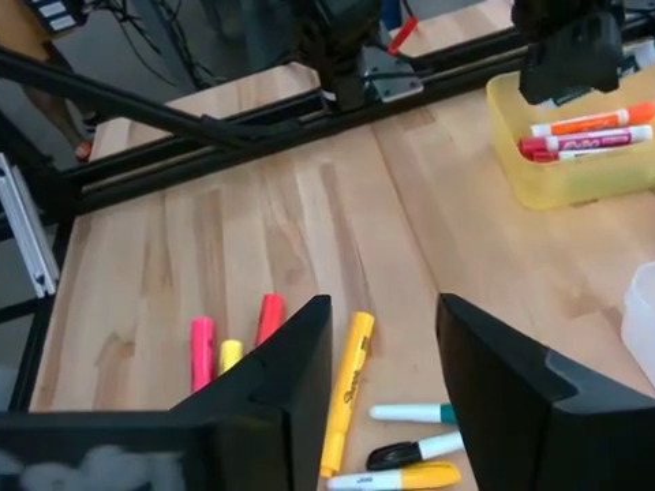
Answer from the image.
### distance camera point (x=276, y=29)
approx. 206 cm

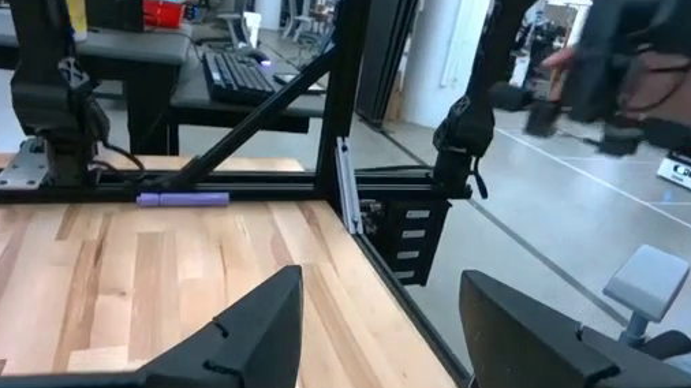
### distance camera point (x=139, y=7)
approx. 101 cm

